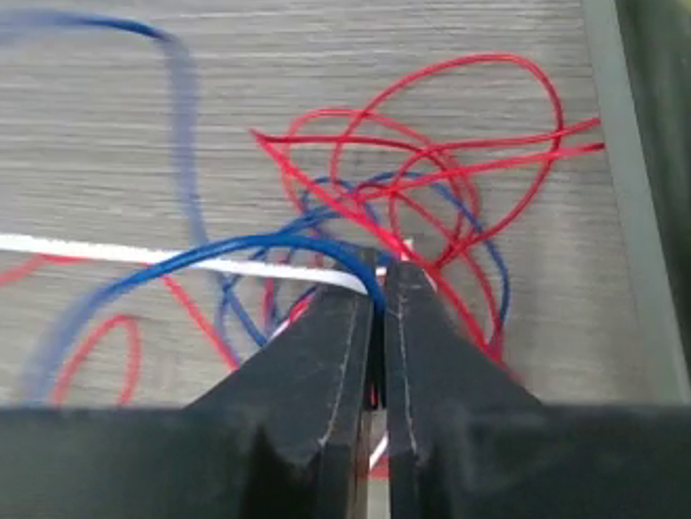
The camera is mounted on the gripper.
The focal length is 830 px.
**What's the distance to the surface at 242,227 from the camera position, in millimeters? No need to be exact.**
304 mm

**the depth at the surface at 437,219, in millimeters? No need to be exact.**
277 mm

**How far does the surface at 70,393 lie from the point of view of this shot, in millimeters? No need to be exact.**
321 mm

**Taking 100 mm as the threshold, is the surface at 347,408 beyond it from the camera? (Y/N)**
N

